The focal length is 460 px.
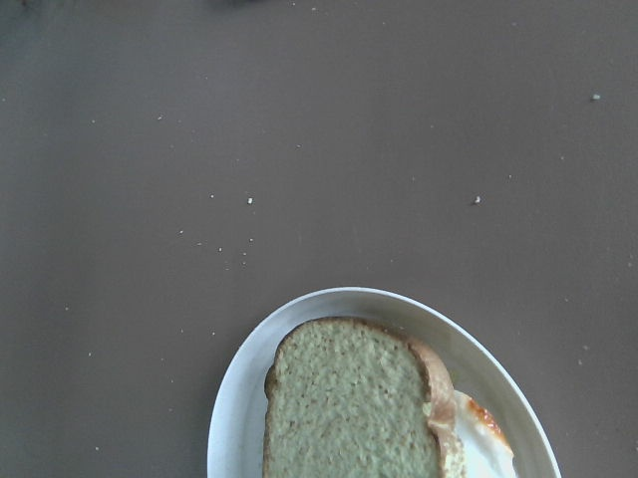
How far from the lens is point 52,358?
460 millimetres

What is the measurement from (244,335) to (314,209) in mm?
102

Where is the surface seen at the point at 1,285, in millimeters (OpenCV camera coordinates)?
(-378, 57, 545)

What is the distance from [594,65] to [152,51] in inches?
14.84

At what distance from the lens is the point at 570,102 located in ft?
0.754

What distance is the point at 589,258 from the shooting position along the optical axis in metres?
0.215

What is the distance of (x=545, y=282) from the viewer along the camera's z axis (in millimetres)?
224

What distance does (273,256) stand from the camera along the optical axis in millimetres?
321

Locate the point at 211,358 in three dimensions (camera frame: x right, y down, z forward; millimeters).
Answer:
(-80, 90, 339)

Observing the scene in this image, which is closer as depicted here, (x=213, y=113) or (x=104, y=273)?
(x=213, y=113)

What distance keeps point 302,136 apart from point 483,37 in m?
0.129

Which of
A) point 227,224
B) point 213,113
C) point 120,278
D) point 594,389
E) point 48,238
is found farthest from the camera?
point 48,238

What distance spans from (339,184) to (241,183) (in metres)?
0.087

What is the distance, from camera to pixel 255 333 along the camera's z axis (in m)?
0.283

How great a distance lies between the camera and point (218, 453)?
293 millimetres

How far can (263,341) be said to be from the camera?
284 mm

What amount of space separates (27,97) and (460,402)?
627mm

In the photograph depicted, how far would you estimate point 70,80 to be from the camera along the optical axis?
1.721 ft

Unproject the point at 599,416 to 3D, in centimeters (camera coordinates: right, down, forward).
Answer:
(12.5, 8.0, 20.5)

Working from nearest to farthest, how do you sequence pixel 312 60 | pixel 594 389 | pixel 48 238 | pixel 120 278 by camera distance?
pixel 594 389
pixel 312 60
pixel 120 278
pixel 48 238

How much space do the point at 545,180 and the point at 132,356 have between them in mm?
341

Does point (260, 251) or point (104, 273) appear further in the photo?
point (104, 273)

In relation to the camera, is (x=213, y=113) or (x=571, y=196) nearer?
(x=571, y=196)
